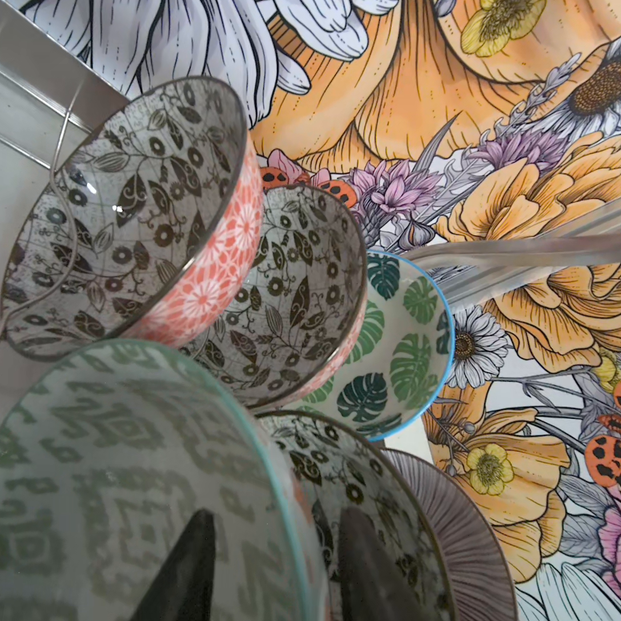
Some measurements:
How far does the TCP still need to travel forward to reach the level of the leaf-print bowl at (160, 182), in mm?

137 millimeters more.

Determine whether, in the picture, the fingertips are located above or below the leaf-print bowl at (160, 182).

In the picture, the fingertips are below the leaf-print bowl at (160, 182).

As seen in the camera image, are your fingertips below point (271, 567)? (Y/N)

N.

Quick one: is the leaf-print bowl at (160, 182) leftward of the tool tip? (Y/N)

Y

